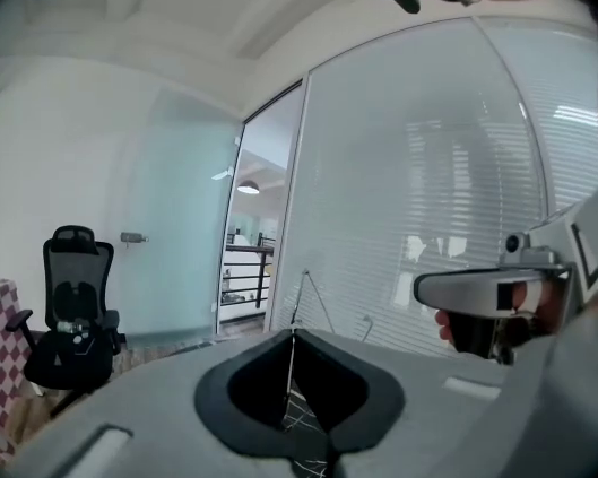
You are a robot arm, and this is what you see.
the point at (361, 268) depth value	649mm
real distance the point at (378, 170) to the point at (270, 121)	1424mm
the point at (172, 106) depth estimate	1094mm
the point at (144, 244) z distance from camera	1121mm
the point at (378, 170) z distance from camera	639mm
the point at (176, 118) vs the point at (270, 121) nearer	the point at (176, 118)
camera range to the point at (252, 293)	2392mm
